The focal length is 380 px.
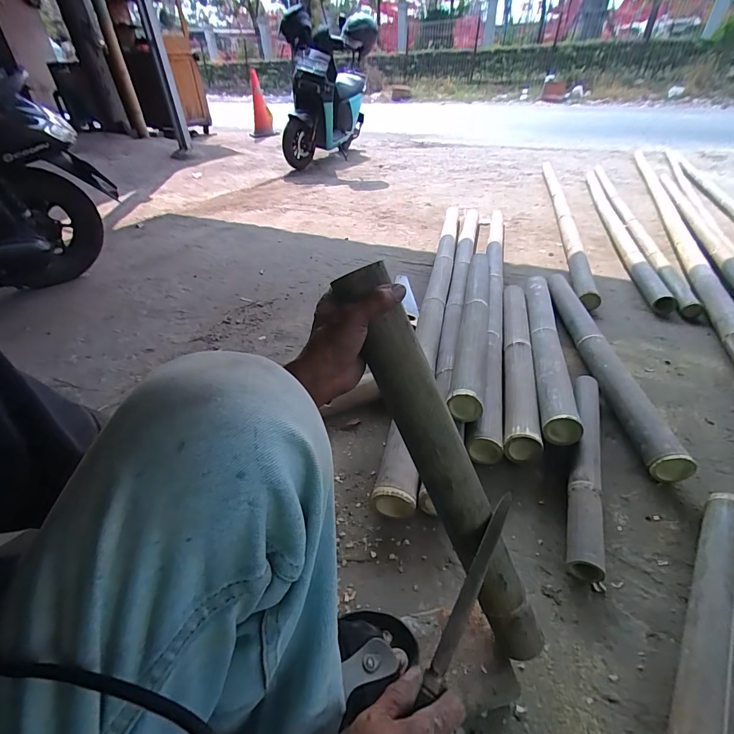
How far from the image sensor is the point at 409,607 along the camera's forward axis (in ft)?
2.09

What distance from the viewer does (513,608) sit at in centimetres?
48.9

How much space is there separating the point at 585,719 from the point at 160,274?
210.5 cm

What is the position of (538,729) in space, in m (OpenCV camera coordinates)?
(0.231, 0.488, 0.513)

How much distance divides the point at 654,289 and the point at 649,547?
1250 mm

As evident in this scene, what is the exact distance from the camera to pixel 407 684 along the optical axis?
34.0cm

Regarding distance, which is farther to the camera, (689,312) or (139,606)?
(689,312)

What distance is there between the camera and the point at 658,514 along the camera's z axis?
2.572ft

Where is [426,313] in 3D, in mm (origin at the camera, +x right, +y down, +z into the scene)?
(207, -187, 1332)

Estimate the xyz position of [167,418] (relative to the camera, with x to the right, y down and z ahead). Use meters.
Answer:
(-0.089, 0.023, 0.169)

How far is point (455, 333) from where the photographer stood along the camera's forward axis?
1173 mm

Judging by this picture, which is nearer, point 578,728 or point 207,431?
point 207,431

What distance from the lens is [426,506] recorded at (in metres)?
0.76

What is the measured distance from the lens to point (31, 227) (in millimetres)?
1505

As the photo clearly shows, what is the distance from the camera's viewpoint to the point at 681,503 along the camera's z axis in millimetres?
810

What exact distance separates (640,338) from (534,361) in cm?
57.2

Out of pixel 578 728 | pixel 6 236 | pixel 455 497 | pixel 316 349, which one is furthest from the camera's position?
pixel 6 236

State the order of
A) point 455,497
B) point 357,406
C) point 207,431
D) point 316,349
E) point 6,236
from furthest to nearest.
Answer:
1. point 6,236
2. point 357,406
3. point 455,497
4. point 316,349
5. point 207,431

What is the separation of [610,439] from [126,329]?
1.60m

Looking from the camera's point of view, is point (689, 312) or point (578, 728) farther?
point (689, 312)

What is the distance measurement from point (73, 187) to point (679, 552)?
7.895ft

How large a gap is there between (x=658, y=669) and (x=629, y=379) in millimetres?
683

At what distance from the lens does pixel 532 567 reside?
69.5 cm
